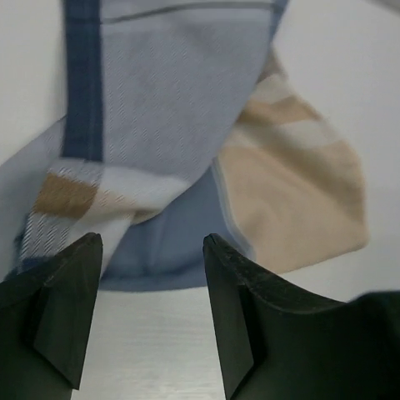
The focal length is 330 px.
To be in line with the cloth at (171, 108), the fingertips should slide 1.2 cm right.
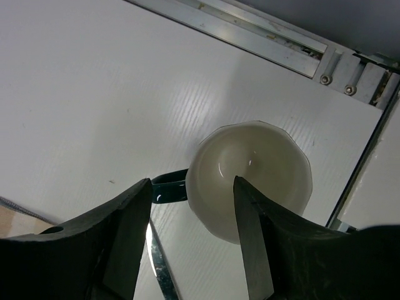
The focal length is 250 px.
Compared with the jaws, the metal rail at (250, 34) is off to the right.
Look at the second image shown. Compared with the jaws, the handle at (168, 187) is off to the left.
